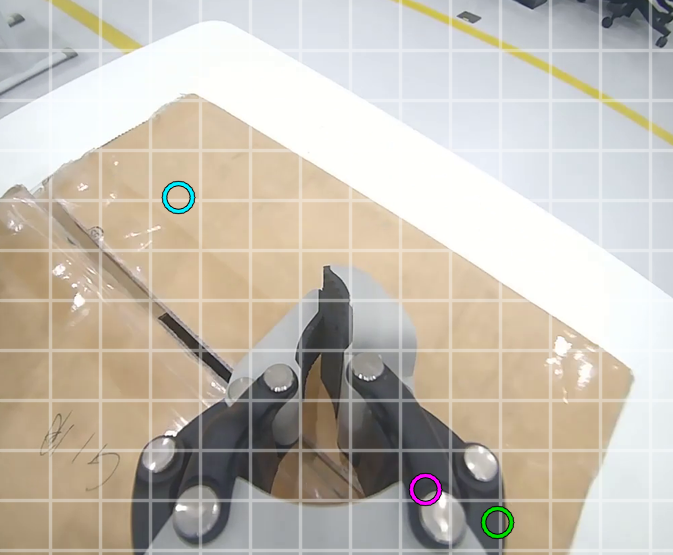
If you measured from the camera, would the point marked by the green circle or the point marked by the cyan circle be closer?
point marked by the green circle
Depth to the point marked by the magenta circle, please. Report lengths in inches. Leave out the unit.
2.3
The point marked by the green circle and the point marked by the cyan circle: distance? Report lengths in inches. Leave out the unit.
7.7
